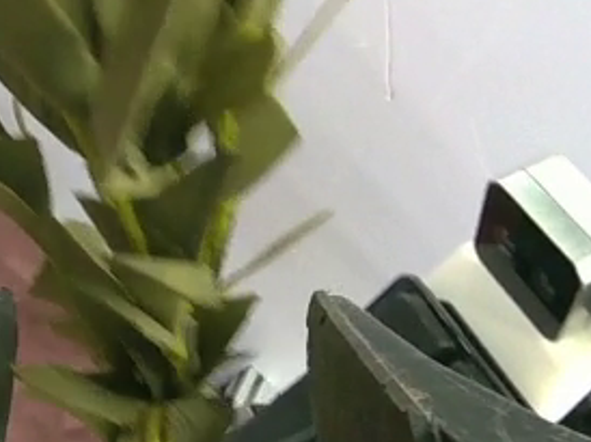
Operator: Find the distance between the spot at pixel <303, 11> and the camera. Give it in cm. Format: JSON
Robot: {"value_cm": 66.3}
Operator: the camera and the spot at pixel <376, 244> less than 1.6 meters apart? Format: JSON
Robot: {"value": true}
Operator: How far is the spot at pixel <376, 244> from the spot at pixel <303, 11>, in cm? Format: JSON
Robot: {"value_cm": 21.5}
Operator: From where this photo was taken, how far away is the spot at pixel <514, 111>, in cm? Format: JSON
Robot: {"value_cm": 66.4}
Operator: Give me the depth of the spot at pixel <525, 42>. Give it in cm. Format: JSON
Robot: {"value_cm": 63.5}
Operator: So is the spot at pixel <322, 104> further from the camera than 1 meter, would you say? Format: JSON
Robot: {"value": false}
